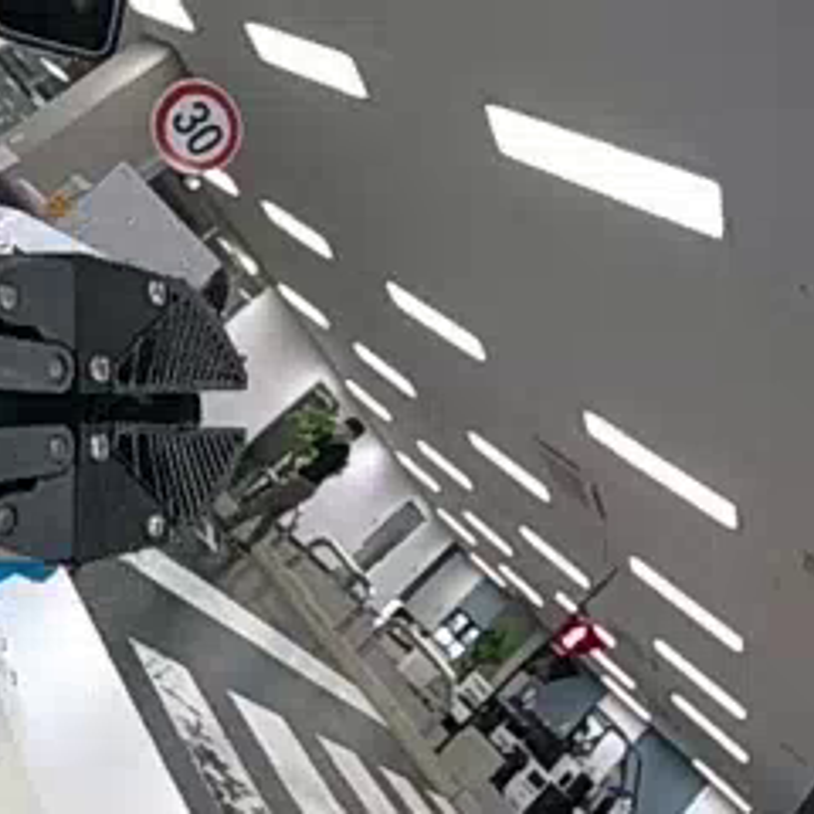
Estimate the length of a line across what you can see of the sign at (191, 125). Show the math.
Actual size: about 44.2 cm
Edge pixels: (150, 125), (239, 125)
Apparent size = 239 - 150 = 89 px
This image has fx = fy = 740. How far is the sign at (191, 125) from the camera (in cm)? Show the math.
Distance from the camera = focal length * actual size / apparent size = 740 * 44.2 / 89 = 367.5 cm
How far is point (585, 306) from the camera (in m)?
4.067
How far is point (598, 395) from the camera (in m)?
4.704
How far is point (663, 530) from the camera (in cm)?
554.6
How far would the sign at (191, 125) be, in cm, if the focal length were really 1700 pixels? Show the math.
Distance from the camera = focal length * actual size / apparent size = 1700 * 44.2 / 89 = 844.3 cm
